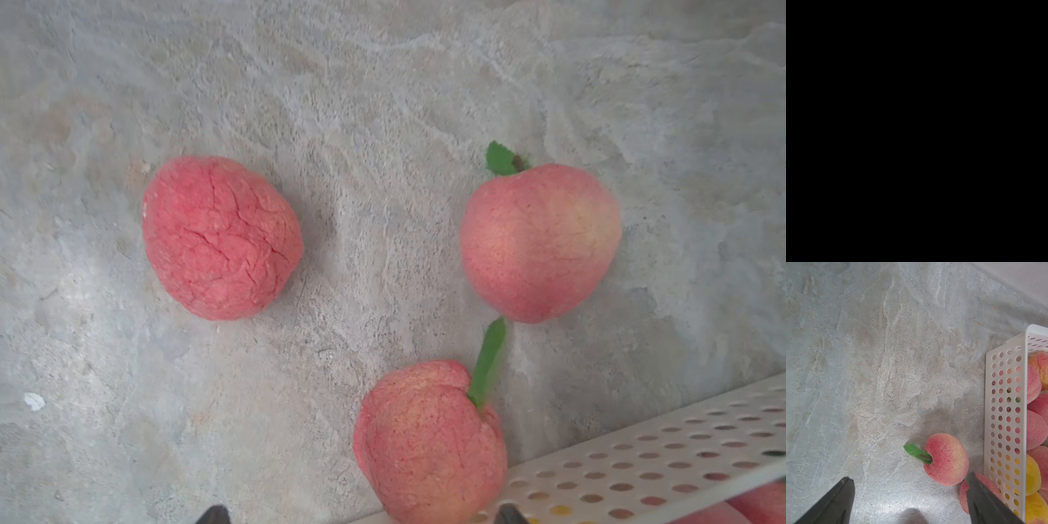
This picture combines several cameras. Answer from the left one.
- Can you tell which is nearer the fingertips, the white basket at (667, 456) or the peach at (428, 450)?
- The peach
